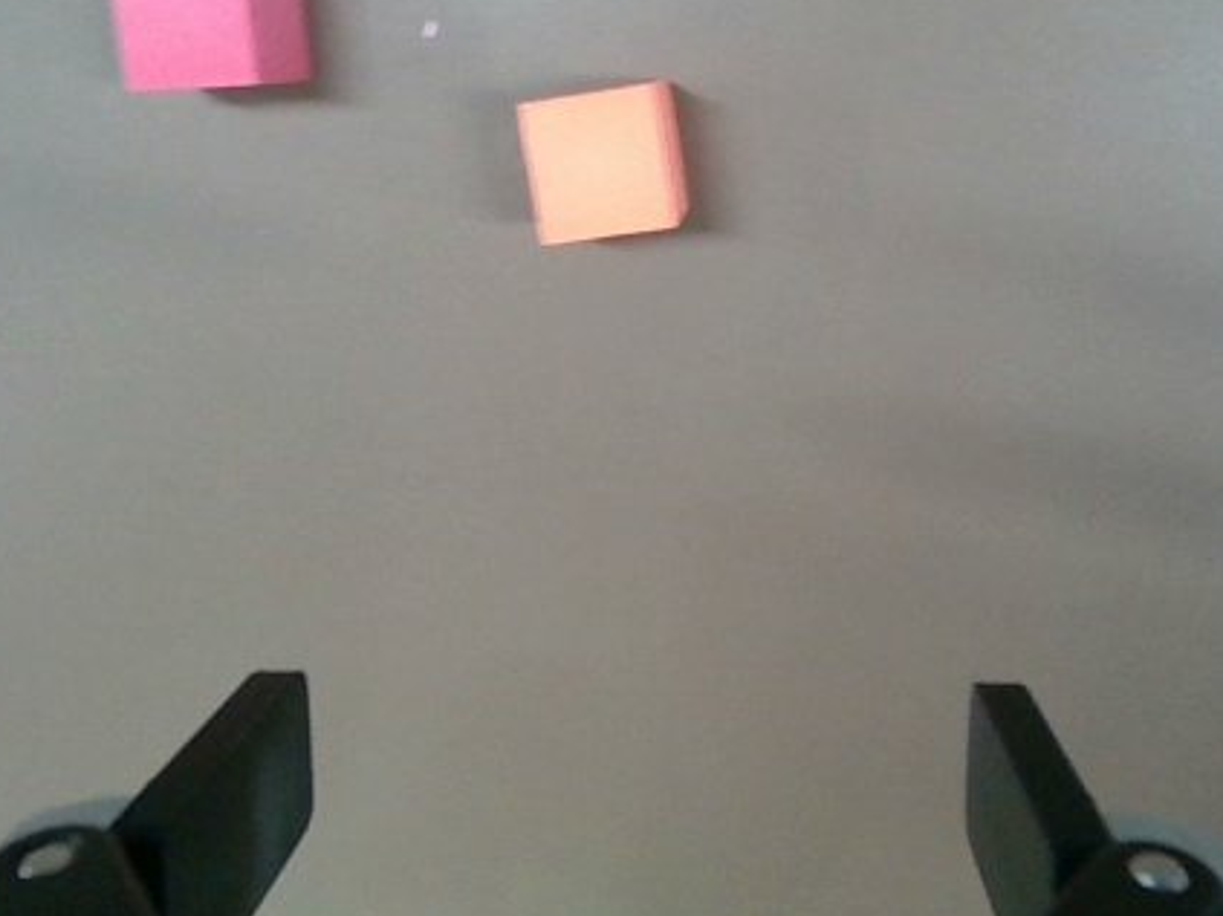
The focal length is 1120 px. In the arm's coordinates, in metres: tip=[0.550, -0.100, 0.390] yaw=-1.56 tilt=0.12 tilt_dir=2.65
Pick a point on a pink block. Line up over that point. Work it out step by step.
Pink block: at (212, 15)
Where the gripper would land: (737, 284)
Error right in the image ≈ -0.223 m
Error up in the image ≈ 0.132 m
Image right, in the arm's axes = (cos(yaw), sin(yaw)) = (cos(-1.56), sin(-1.56)) = (0.011, -1.000)
Image up, in the arm's axes = (-sin(yaw), cos(yaw)) = (1.000, 0.011)
Move = error right · image right + error up · image up = -0.223 · (0.011, -1.000) + 0.132 · (1.000, 0.011) = (0.130, 0.224) m
Target = tip + move = (0.550, -0.100) + (0.130, 0.224) = (0.680, 0.124) m
Distance to move = √(0.130² + 0.224²) = 0.259 m
Lined up already (within 0.02 m)? 0.259 ≥ 0.02, so no
